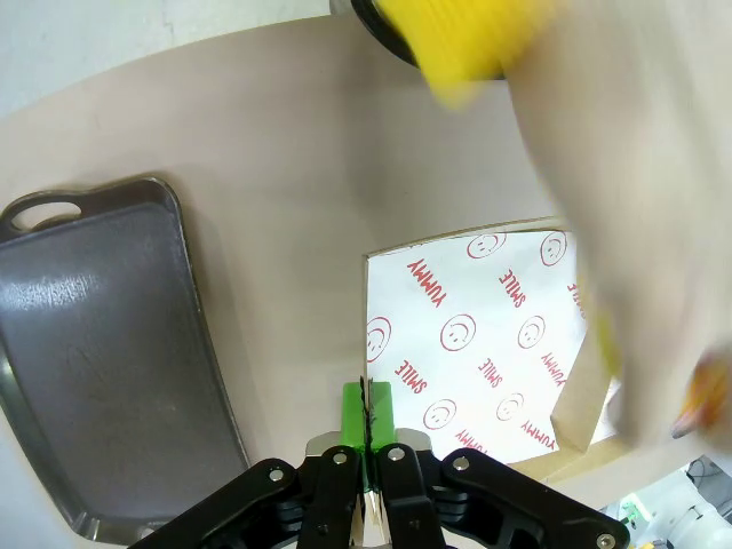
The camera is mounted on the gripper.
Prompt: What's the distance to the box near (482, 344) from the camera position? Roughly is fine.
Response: ~157 millimeters.

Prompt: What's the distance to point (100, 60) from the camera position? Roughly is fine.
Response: ~269 millimeters.

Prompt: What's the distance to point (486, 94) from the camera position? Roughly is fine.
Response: ~305 millimeters.

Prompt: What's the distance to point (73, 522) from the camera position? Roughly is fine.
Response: ~362 millimeters.

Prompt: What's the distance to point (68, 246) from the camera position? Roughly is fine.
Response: ~301 millimeters.

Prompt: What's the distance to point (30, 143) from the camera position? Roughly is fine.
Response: ~276 millimeters.

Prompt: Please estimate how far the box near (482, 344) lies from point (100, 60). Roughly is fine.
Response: ~366 millimeters.

